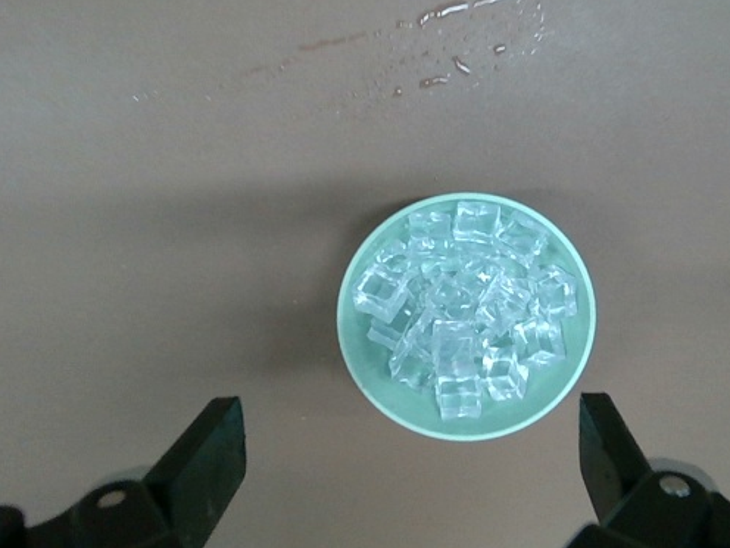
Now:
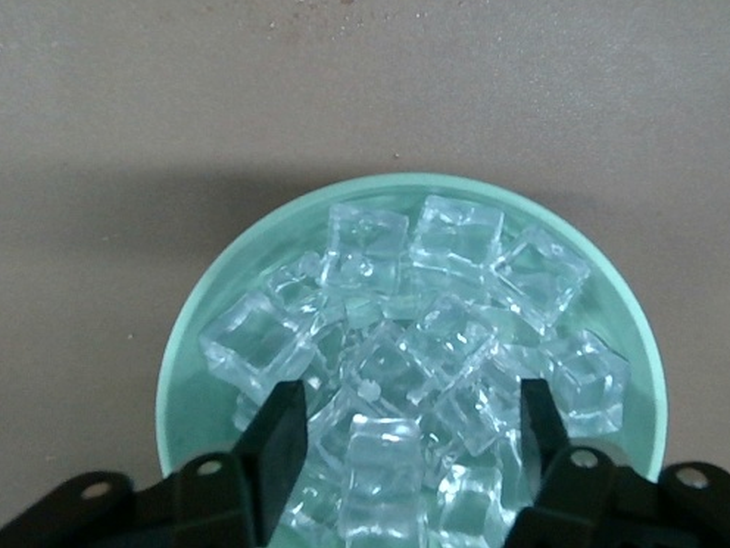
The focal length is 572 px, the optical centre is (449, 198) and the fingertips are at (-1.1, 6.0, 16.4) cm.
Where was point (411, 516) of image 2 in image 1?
[470, 374]
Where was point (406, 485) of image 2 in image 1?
[466, 354]
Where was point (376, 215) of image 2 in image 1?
[431, 215]
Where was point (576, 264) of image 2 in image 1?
[541, 230]
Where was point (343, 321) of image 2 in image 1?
[420, 275]
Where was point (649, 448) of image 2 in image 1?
[588, 326]
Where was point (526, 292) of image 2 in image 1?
[517, 247]
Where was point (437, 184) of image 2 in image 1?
[462, 197]
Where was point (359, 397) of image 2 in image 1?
[435, 313]
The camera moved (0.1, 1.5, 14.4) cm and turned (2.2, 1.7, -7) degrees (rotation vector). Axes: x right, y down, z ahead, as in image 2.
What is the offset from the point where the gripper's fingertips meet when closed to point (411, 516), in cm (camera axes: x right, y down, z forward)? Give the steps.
Match in image 1: (470, 374)
Lens distortion: small
Corrected for the turn = (470, 374) rotated by (-2.2, -1.7, 7) degrees = (430, 399)
Parallax in y = 399 - 516 = -117 px
Pixels from centre = 399 - 198 = 201 px
Depth = (focal length · move down - pixels from centre · move ahead) / parallax = (572 · 1.5 - 201 · 14.4) / (-117) = (858 - 2894.4) / (-117) = -2036.4 / (-117) = 17.4 cm
Right of the camera = (x - centre x) · depth / focal length = (411 - 449) · 17.4 / 572 = -1.2 cm
Down from the camera = (y - centre y) · depth / focal length = (516 - 198) · 17.4 / 572 = 9.7 cm
Offset = (right, down, depth) - fingertips = (-1.2, 9.7, 17.4) - (-1.1, 6.0, 16.4) = (-0.1, 3.7, 1.0) cm
Would closing now pinch that exact spot? no
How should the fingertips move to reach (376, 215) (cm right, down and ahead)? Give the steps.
Match in image 1: (431, 215)
Lens distortion: small
Corrected for the turn = (431, 215) rotated by (-2.2, -1.7, 7) degrees = (411, 234)
Parallax in x = 411 - 376 = 35 px
Pixels from centre = 411 - 449 = -38 px
Depth = (focal length · move right - pixels from centre · move ahead) / parallax = (572 · 0.1 - (-38) · 14.4) / 35 = (57.2 - (-547.2)) / 35 = 604.4 / 35 = 17.3 cm
Right of the camera = (x - centre x) · depth / focal length = (376 - 449) · 17.3 / 572 = -2.2 cm
Down from the camera = (y - centre y) · depth / focal length = (215 - 198) · 17.3 / 572 = 0.5 cm
Offset = (right, down, depth) - fingertips = (-2.2, 0.5, 17.3) - (-1.1, 6.0, 16.4) = (-1.1, -5.5, 0.9) cm
Would closing now pinch that exact spot? no
